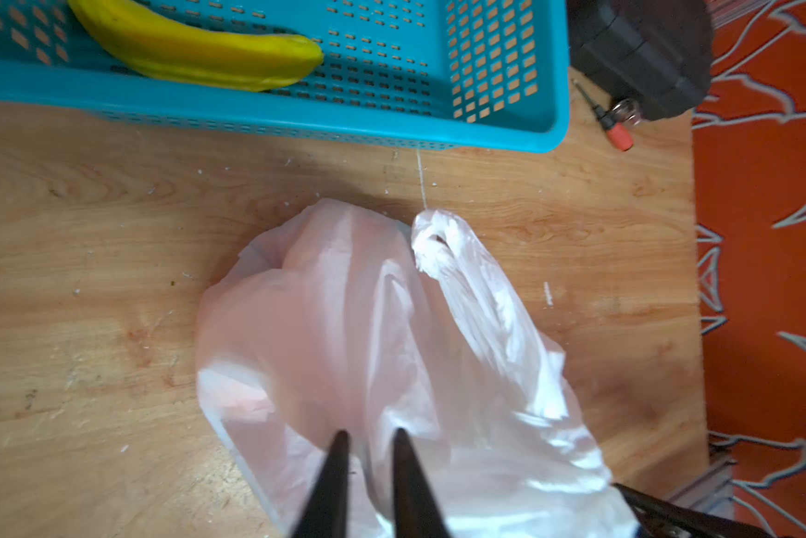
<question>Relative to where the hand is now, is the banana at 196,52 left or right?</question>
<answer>left</answer>
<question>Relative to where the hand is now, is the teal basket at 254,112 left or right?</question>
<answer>left</answer>
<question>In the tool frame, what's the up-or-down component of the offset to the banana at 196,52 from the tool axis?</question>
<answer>up by 11.3 cm</answer>
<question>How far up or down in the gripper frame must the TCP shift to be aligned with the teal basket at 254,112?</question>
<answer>up by 8.3 cm</answer>
